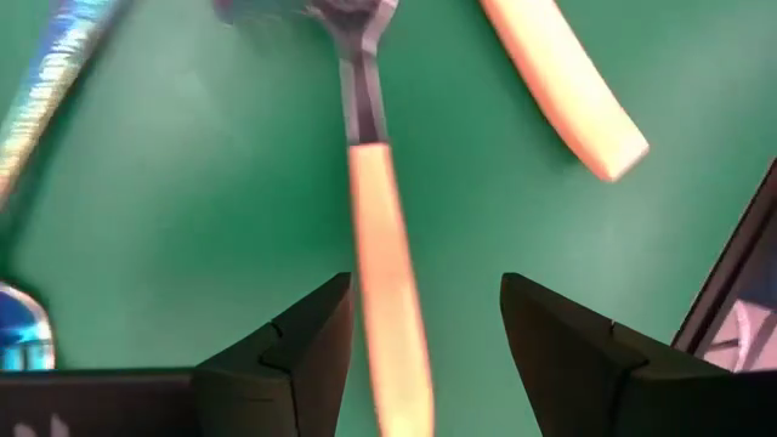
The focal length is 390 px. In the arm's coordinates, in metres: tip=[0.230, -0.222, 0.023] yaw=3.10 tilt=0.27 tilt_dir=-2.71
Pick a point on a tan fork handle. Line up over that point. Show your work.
Tan fork handle: pixel (386, 267)
Spot straight below the gripper: (421, 281)
Error right in the picture ~ -0.010 m
Error up in the picture ~ 0.005 m
Picture right, in the arm's axes = (cos(yaw), sin(yaw)) = (cos(3.10), sin(3.10)) = (-0.999, 0.042)
Picture up, in the arm's axes = (-sin(yaw), cos(yaw)) = (-0.042, -0.999)
Move = error right * picture right + error up * picture up = -0.010 * (-0.999, 0.042) + 0.005 * (-0.042, -0.999) = (0.010, -0.005) m
Target = tip + move = (0.230, -0.222) + (0.010, -0.005) = (0.240, -0.227) m
Length of the move = sqrt(0.010**2 + (-0.005)**2) = 0.011 m
Lined up to begin with (within 0.02 m)? 0.011 < 0.02, so yes
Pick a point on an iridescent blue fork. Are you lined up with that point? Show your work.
Iridescent blue fork: pixel (55, 85)
Spot straight below the gripper: (421, 281)
Error right in the picture ~ -0.092 m
Error up in the picture ~ 0.055 m
Picture right, in the arm's axes = (cos(yaw), sin(yaw)) = (cos(3.10), sin(3.10)) = (-0.999, 0.042)
Picture up, in the arm's axes = (-sin(yaw), cos(yaw)) = (-0.042, -0.999)
Move = error right * picture right + error up * picture up = -0.092 * (-0.999, 0.042) + 0.055 * (-0.042, -0.999) = (0.090, -0.059) m
Target = tip + move = (0.230, -0.222) + (0.090, -0.059) = (0.320, -0.281) m
Length of the move = sqrt(0.090**2 + (-0.059)**2) = 0.108 m
Lined up (within 0.02 m)? 0.108 >= 0.02, so no
